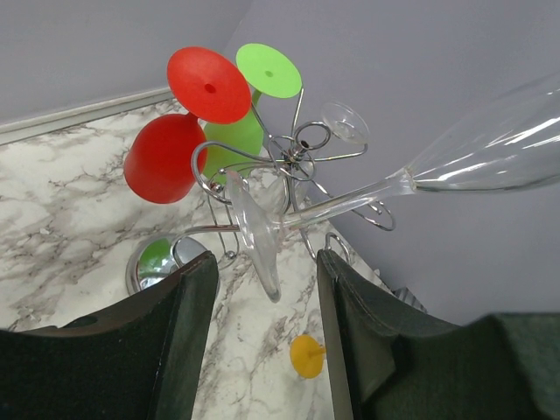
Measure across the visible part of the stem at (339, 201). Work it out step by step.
Actual span ≈ 6.9 cm
Opposite edges: (281, 220), (411, 179)
Apparent span = √((411 − 281)² + (220 − 179)²) = 136 px
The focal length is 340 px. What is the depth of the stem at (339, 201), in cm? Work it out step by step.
Depth = focal length × actual span / apparent span = 340 × 6.9 / 136 = 17.2 cm
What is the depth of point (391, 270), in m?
0.880
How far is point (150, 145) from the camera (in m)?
0.339
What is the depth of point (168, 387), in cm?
8.2
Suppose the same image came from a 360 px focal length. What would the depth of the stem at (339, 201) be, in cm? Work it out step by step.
Depth = focal length × actual span / apparent span = 360 × 6.9 / 136 = 18.3 cm
